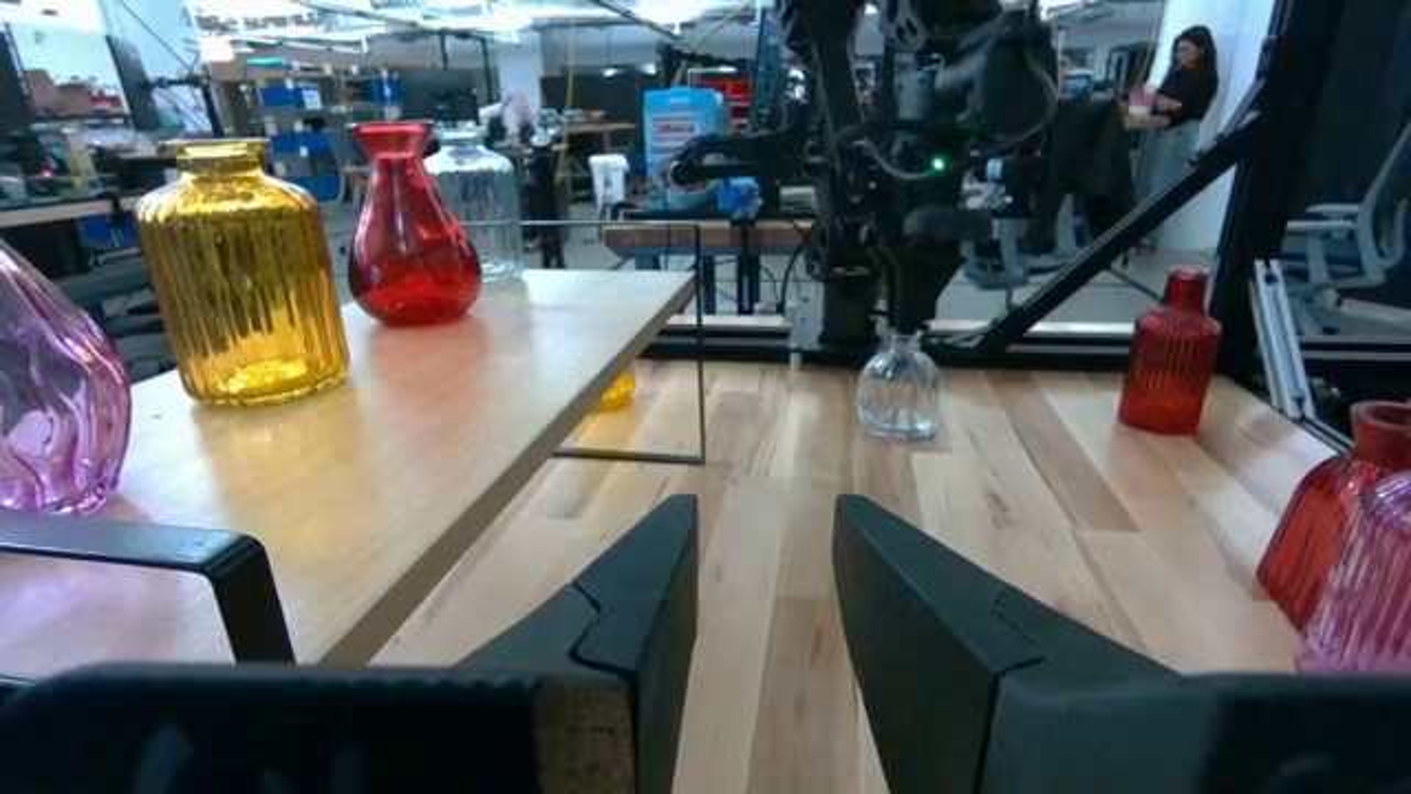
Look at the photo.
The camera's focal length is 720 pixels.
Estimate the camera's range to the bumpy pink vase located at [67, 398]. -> Estimated at 18.6 centimetres.
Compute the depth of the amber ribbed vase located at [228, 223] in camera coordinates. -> The depth is 24.6 centimetres.
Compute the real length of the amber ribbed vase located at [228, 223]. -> Around 9.5 centimetres long.
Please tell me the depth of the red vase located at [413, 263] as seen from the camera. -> Close to 36.4 centimetres.
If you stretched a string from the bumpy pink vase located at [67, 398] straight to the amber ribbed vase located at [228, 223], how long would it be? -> About 8.6 centimetres.
